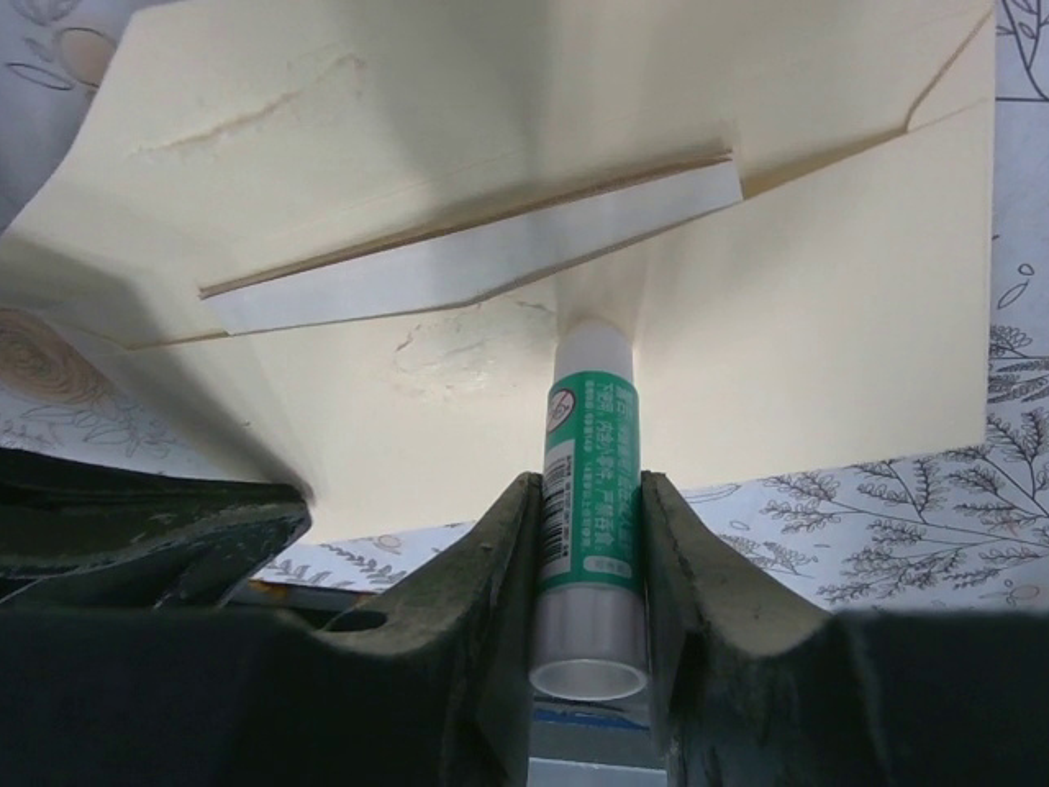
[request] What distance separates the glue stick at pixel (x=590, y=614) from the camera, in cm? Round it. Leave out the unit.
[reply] 11
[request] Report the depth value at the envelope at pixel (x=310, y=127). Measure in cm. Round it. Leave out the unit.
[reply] 14
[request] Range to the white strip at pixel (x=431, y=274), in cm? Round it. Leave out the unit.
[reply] 16
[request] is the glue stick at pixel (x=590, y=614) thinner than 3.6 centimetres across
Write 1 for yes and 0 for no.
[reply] 1
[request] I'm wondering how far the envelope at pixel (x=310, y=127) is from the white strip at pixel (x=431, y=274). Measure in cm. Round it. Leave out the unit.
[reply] 4
